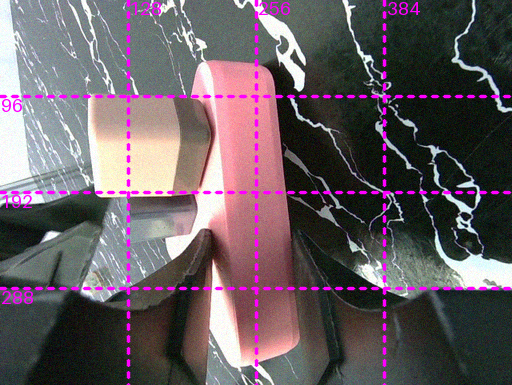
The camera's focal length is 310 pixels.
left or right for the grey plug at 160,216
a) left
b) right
a
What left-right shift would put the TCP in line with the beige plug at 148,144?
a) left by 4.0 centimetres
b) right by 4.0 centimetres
a
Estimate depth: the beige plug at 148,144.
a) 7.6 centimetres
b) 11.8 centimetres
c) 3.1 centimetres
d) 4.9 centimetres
b
